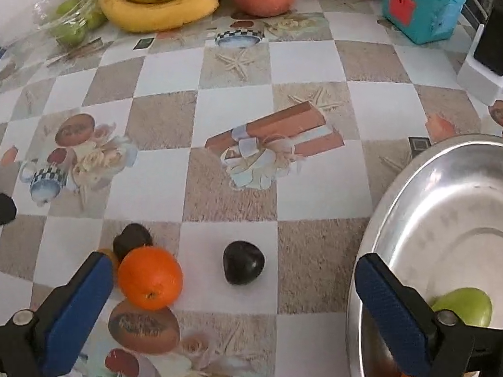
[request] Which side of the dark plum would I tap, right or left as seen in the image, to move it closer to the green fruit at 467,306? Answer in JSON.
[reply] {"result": "left"}
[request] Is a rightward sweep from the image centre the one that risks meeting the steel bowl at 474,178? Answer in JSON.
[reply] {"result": "yes"}
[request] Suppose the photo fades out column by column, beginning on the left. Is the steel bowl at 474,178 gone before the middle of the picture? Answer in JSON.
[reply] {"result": "no"}
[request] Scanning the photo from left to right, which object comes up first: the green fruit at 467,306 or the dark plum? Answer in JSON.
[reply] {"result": "the dark plum"}
